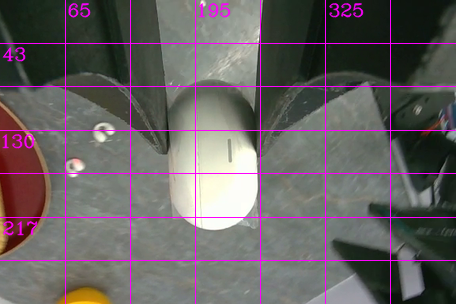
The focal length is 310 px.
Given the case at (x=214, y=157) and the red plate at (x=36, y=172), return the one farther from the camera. the red plate
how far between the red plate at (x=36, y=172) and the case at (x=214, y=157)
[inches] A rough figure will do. 15 inches
